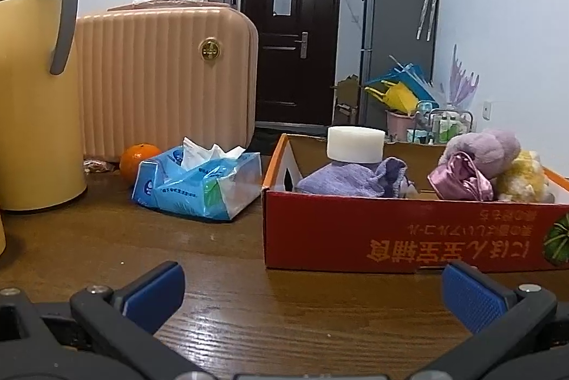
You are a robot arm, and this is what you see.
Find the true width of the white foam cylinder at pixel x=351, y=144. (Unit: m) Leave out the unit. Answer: 0.038
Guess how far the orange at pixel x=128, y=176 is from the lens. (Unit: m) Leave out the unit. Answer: 0.486
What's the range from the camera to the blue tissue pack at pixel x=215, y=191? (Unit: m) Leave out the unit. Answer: 0.415
